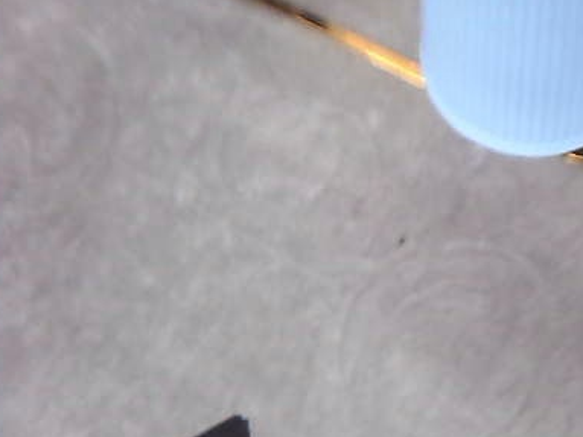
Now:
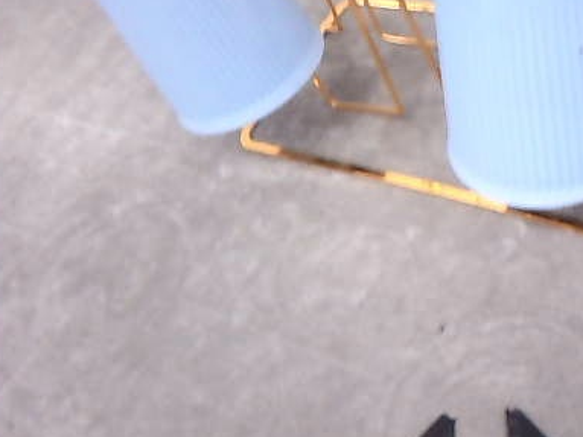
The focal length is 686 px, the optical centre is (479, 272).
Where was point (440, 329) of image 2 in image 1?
[400, 242]
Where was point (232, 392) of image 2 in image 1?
[182, 278]
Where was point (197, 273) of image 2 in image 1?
[131, 129]
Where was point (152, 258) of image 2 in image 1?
[77, 100]
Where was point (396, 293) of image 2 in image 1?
[355, 191]
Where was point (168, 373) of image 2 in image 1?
[111, 247]
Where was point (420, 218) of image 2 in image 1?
[384, 100]
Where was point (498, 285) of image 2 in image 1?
[463, 199]
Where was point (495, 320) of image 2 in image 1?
[456, 240]
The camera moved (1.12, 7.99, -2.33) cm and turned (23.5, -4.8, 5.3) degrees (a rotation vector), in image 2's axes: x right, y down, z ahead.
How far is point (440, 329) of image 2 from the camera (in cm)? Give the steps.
In image 1: (400, 242)
Lens distortion: small
Without the rotation = (400, 242) rotated by (-23.5, 4.8, -5.3) degrees = (466, 540)
Shift in y = 540 - 329 = 211 px
Pixels from centre = 540 - 272 = 268 px
Depth = (focal length × move down - pixels from centre × move ahead) / shift = (686 × 7.99 - 268 × (-2.33)) / 211 = (5481.14 - (-624.44)) / 211 = 6105.58 / 211 = 28.9 cm
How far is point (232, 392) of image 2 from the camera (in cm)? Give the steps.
In image 1: (182, 278)
Lens distortion: small
Without the rotation = (182, 278) rotated by (-23.5, 4.8, -5.3) degrees = (238, 600)
Shift in y = 600 - 392 = 208 px
Pixels from centre = 600 - 272 = 328 px
Depth = (focal length × move down - pixels from centre × move ahead) / shift = (686 × 7.99 - 328 × (-2.33)) / 208 = (5481.14 - (-764.24)) / 208 = 6245.38 / 208 = 30.0 cm
